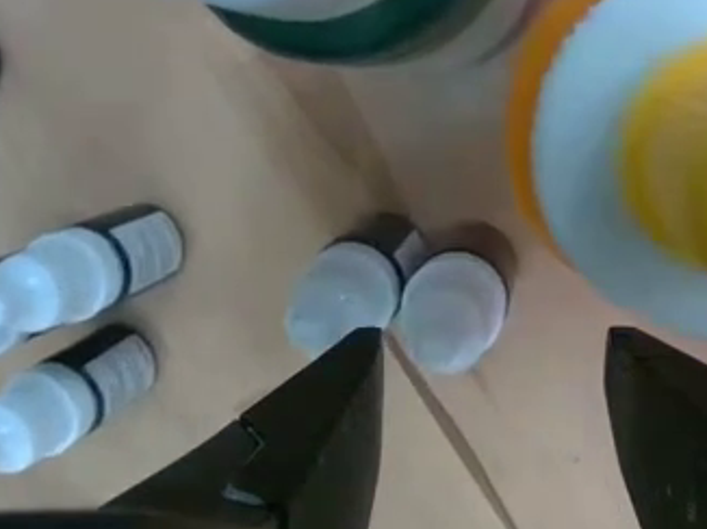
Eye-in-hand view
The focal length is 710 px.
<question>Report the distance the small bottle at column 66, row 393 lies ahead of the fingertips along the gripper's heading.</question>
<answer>2.5 centimeters</answer>
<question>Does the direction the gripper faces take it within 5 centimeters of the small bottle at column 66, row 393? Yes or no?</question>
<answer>No</answer>
